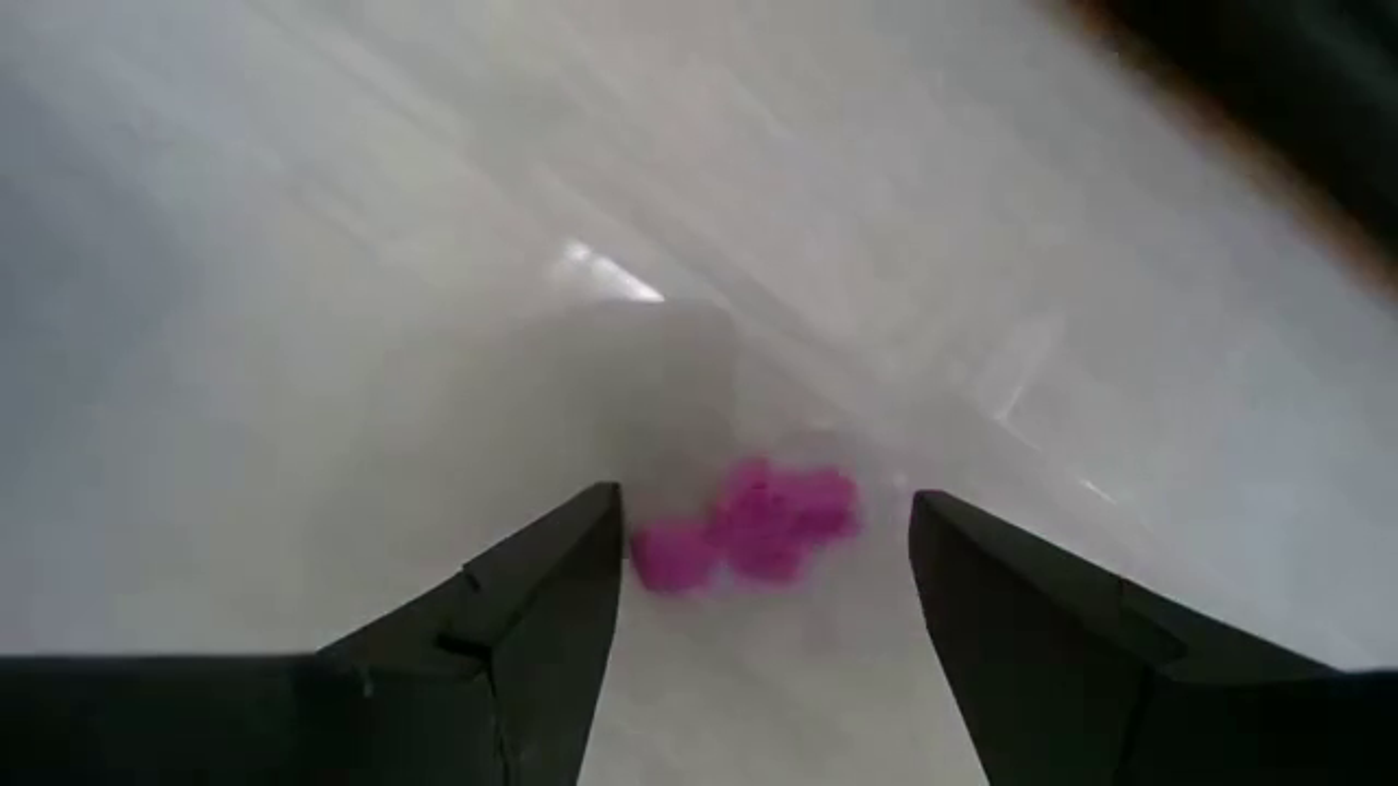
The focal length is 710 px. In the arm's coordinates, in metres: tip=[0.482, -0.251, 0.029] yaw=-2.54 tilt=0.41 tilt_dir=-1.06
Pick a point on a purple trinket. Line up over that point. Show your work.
Purple trinket: pixel (745, 527)
Where the gripper would land: (759, 507)
Gap right in the picture ~ -0.003 m
Gap up in the picture ~ -0.004 m
Picture right, in the arm's axes = (cos(yaw), sin(yaw)) = (cos(-2.54), sin(-2.54)) = (-0.824, -0.566)
Picture up, in the arm's axes = (-sin(yaw), cos(yaw)) = (0.566, -0.824)
Move = gap right * picture right + gap up * picture up = -0.003 * (-0.824, -0.566) + (-0.004) * (0.566, -0.824) = (0.000, 0.005) m
New position = tip + move = (0.482, -0.251) + (0.000, 0.005) = (0.482, -0.246) m
Distance to move = sqrt(0.000**2 + 0.005**2) = 0.005 m
Lined up already (within 0.02 m)? 0.005 < 0.02, so yes
